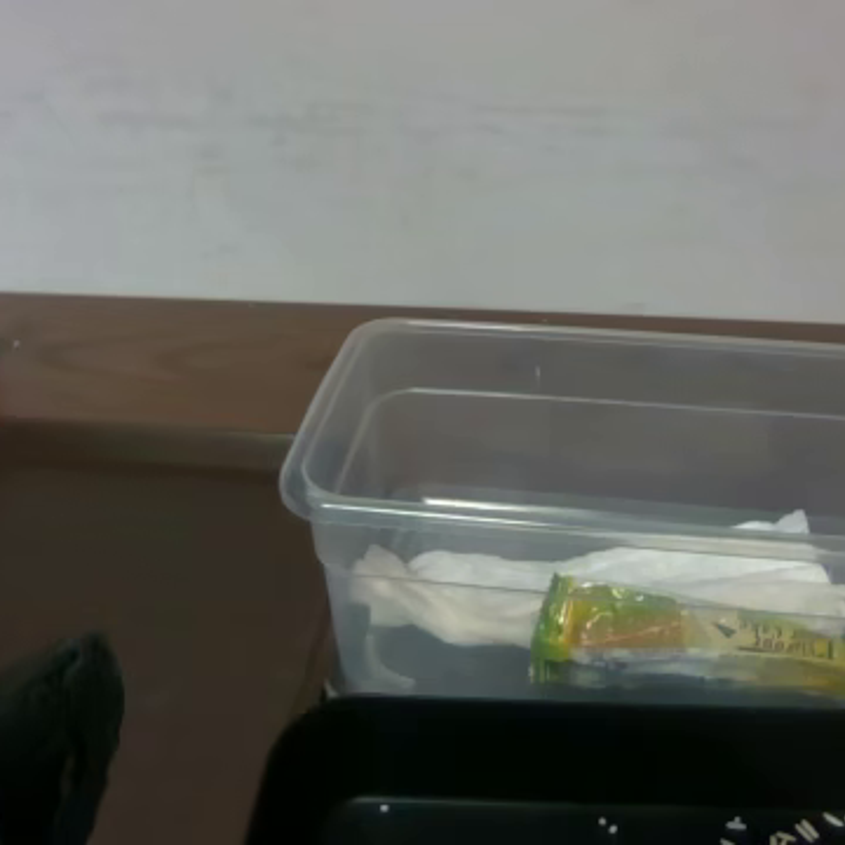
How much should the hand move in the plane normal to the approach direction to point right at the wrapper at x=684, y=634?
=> To center the wrapper at x=684, y=634 on the tool axis, the gripper moves 0.07 m to the right and 0.12 m down.
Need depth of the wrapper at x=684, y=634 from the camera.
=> The range from the camera to the wrapper at x=684, y=634 is 0.28 m.
